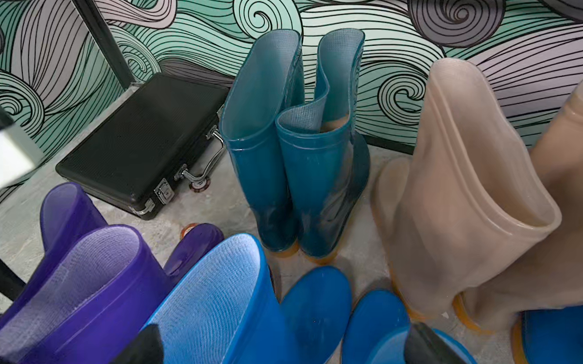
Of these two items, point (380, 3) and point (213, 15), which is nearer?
point (380, 3)

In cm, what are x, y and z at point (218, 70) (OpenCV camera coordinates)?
(-16.6, -23.6, 65.9)

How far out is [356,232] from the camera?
1.584 ft

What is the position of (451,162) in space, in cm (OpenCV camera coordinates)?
(11.9, -1.4, 22.7)

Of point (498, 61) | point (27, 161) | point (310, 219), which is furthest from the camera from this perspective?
point (498, 61)

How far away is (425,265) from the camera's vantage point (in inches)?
11.88

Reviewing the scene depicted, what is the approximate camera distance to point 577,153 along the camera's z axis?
0.788 ft

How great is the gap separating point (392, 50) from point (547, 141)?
0.938ft

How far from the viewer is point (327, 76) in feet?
0.93

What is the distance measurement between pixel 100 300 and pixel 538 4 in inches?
21.70

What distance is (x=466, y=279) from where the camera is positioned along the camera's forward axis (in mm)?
262

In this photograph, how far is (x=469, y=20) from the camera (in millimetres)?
421

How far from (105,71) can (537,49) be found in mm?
909

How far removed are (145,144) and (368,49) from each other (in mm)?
423

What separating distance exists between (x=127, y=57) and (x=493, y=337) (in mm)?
915

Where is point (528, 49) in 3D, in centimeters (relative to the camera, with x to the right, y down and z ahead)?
(32.4, -17.1, 41.8)

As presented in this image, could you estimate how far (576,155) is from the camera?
0.791 ft

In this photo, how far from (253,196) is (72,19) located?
0.66m

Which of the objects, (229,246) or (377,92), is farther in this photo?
(377,92)

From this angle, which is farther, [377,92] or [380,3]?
[377,92]

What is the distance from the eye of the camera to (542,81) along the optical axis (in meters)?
0.44

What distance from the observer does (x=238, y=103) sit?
29.1 cm

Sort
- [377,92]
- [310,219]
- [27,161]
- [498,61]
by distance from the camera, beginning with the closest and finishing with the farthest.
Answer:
1. [27,161]
2. [310,219]
3. [498,61]
4. [377,92]
